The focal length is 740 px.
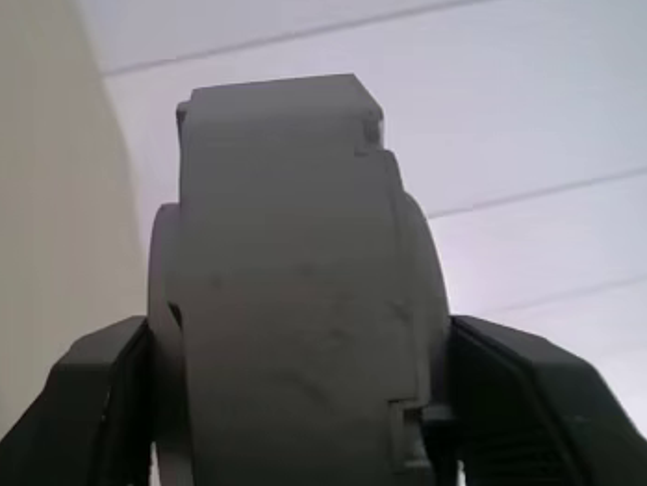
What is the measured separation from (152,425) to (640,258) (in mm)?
966

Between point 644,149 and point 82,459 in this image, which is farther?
point 644,149

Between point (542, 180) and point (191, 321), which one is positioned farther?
point (542, 180)

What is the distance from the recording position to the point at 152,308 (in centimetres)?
9.5

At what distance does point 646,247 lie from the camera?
0.954 metres

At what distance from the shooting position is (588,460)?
0.068 m

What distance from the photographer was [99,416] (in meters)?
0.070

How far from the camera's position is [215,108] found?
0.110 m

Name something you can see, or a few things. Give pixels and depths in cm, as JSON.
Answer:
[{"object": "grey motor assembly", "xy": [295, 381], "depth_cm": 8.3}]

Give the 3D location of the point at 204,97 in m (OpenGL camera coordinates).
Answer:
(-0.019, 0.023, -0.114)

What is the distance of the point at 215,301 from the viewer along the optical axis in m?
0.085

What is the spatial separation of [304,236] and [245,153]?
18 millimetres

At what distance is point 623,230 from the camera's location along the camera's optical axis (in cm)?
93.3

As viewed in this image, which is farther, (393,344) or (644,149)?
(644,149)

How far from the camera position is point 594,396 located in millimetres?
77

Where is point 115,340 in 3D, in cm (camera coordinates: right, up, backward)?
(-2.6, -1.2, -8.9)

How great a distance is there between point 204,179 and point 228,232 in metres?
0.011

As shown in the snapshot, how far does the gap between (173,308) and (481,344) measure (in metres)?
0.036
